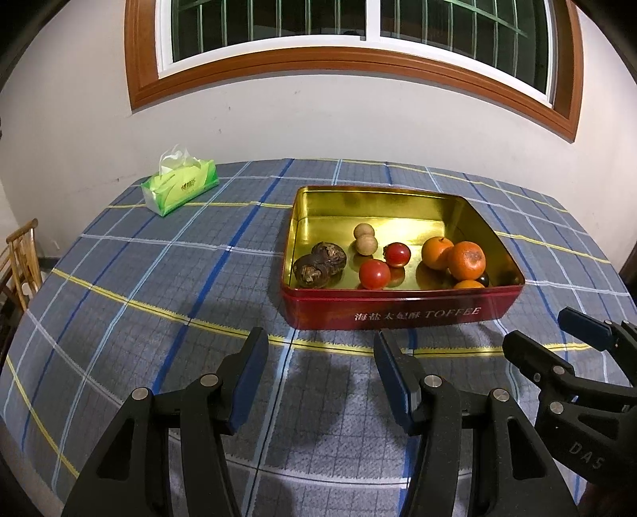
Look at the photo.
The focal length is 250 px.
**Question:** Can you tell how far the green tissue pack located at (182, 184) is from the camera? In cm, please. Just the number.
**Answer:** 36.1

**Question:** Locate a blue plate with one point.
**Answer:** Blue plate not visible

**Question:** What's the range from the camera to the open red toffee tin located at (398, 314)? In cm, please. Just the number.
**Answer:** 19.2

